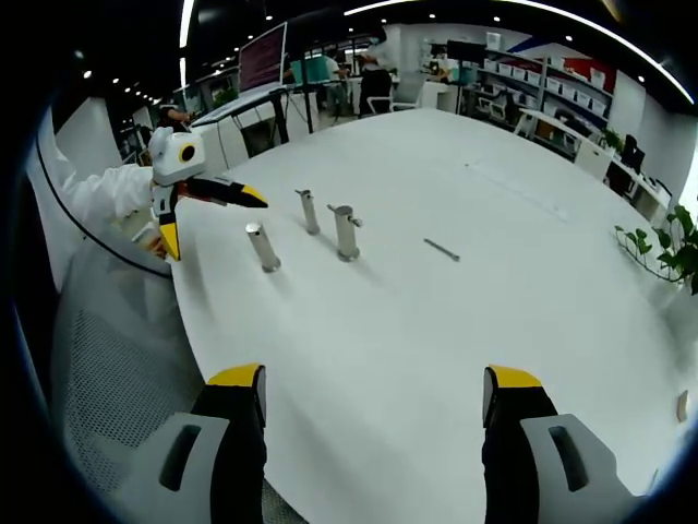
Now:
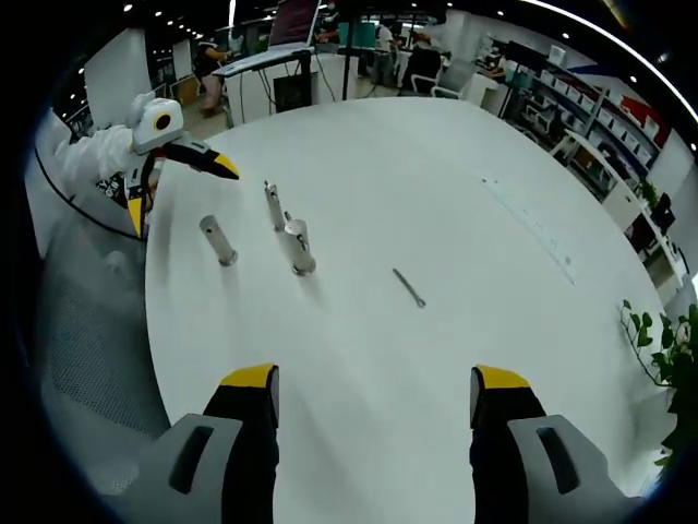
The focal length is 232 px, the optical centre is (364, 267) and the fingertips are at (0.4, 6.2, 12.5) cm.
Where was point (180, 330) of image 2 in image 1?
[235, 339]
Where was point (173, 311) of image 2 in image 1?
[223, 324]
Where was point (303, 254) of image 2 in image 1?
[350, 239]
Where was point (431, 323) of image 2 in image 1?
[470, 271]
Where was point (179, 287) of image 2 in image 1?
[222, 303]
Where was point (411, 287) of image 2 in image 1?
[445, 249]
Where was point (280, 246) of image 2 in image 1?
[321, 243]
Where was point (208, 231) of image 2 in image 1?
[256, 234]
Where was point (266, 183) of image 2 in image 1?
[298, 192]
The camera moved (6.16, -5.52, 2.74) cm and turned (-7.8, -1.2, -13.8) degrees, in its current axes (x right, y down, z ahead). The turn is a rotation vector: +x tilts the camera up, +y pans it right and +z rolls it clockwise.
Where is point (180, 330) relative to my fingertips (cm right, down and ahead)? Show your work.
Match in image 1: (235, 339)
Lens distortion: too large to triangulate
Estimated depth ~ 18.9 cm
Right of the camera ~ -20.3 cm
Down from the camera ~ 6.9 cm
Offset = (right, down, depth) - fingertips = (-20.3, 6.9, 18.9) - (0.4, 6.2, 12.5) = (-20.7, 0.7, 6.4) cm
Between the fingers? no
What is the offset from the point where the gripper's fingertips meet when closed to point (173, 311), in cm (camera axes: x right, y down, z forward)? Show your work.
Match in image 1: (223, 324)
Lens distortion: too large to triangulate
Estimated depth ~ 19.8 cm
Right of the camera ~ -22.2 cm
Down from the camera ~ 5.1 cm
Offset = (right, down, depth) - fingertips = (-22.2, 5.1, 19.8) - (0.4, 6.2, 12.5) = (-22.6, -1.1, 7.3) cm
Between the fingers? no
